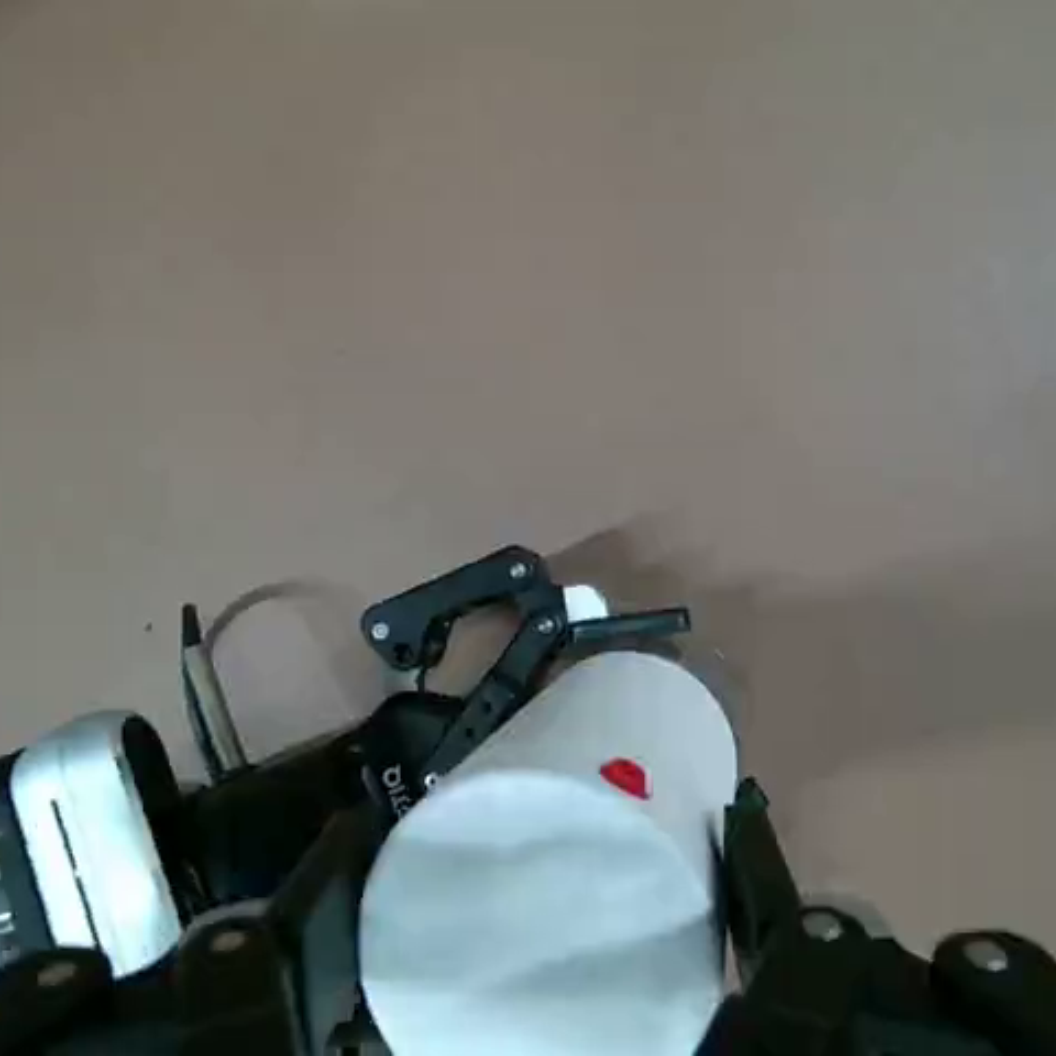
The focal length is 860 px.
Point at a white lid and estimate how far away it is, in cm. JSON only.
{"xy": [557, 850], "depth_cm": 12.4}
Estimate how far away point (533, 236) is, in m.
0.319
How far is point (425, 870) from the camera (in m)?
0.126
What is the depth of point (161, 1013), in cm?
9.4
